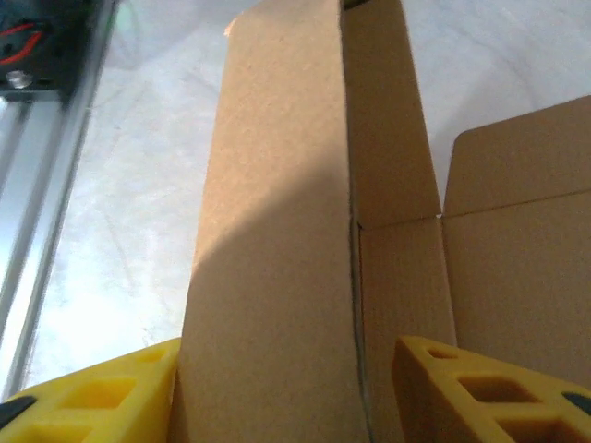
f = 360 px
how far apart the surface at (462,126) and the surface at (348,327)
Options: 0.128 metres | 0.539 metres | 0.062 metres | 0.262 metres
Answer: 0.262 metres
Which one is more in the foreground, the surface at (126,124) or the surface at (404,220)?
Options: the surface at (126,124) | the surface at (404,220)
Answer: the surface at (404,220)
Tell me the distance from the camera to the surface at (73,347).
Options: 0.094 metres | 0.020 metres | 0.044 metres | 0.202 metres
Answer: 0.202 metres
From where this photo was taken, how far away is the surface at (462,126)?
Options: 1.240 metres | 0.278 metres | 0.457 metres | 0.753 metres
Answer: 0.278 metres
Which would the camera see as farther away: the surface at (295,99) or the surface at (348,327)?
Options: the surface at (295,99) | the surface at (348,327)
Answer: the surface at (295,99)
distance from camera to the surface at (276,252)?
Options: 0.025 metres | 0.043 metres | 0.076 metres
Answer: 0.076 metres
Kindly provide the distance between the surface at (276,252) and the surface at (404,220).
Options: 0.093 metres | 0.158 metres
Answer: 0.158 metres
